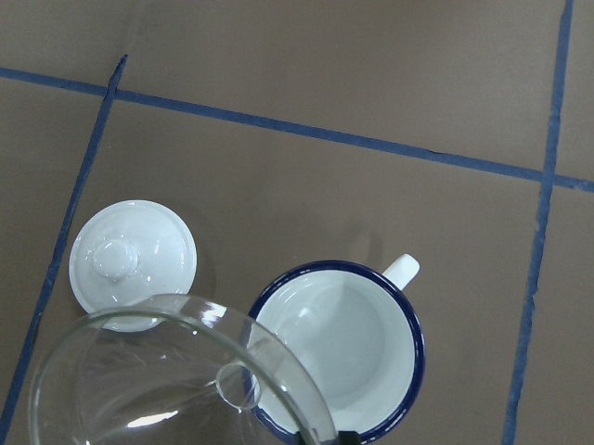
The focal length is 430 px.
farther item, the cup @ (338, 349) vs the spot at pixel (154, 182)	The spot at pixel (154, 182).
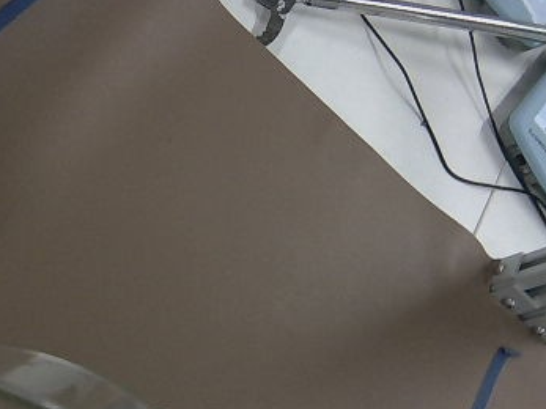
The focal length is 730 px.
farther item, the spot at pixel (538, 103) vs the spot at pixel (222, 153)	The spot at pixel (538, 103).
